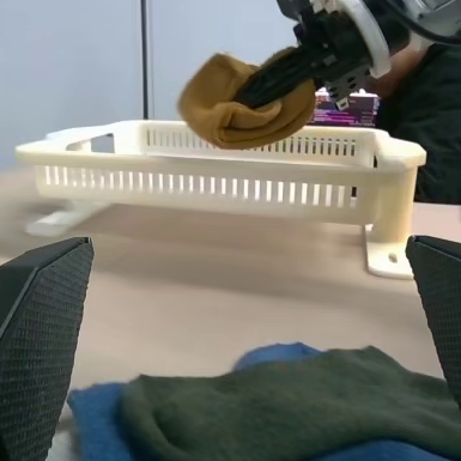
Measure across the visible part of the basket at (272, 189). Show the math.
Actual size ≈ 36.7 cm
Endpoints: (17, 158), (412, 207)
Size in the image = sqrt((412 - 17)^2 + (207 - 158)^2) = 398 px
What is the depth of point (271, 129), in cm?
36.5
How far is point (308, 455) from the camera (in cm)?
19.0
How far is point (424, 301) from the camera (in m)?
0.098
